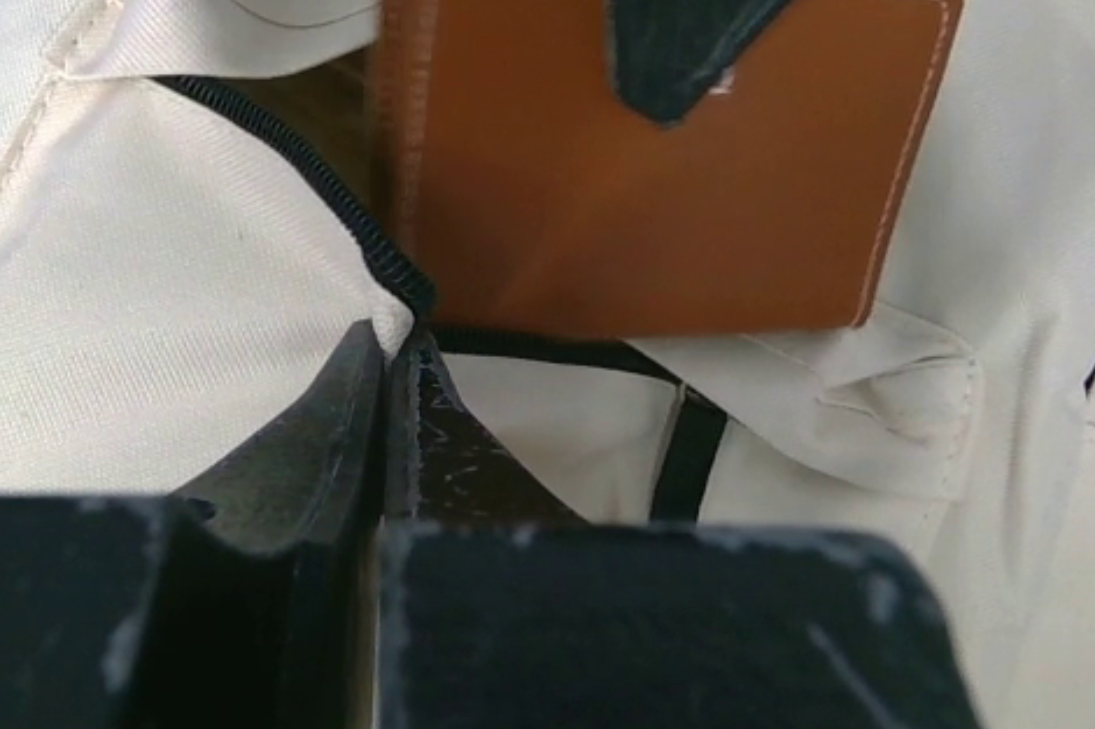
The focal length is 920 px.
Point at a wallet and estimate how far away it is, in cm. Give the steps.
Location: (564, 217)
Edge pixels: (375, 122), (906, 172)
Size in the image = √((906 − 375)² + (172 − 122)²) = 533 px
True size ≈ 10.4 cm
Depth = focal length × true size ÷ size in the image = 920 × 10.4 ÷ 533 = 18.0 cm
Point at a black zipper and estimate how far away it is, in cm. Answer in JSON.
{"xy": [217, 96], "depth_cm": 16.8}
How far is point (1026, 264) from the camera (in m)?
0.21
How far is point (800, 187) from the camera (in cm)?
17.6
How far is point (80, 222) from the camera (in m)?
0.17
